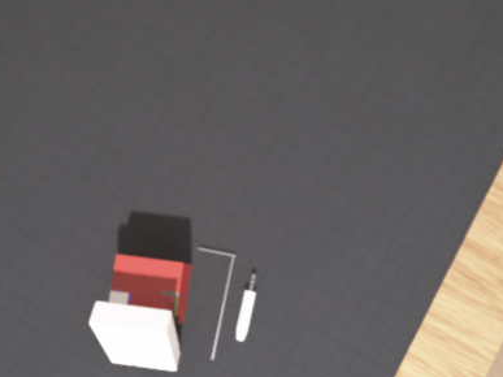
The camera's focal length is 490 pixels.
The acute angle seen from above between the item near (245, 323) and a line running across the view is 78 deg.
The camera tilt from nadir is 11 deg.
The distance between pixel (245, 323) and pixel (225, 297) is 2.6cm.
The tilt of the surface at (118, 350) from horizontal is 62 deg.
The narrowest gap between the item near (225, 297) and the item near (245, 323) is 1.3cm.
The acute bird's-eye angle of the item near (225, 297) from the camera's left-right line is 79 deg.
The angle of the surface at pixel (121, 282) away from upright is 90 deg.
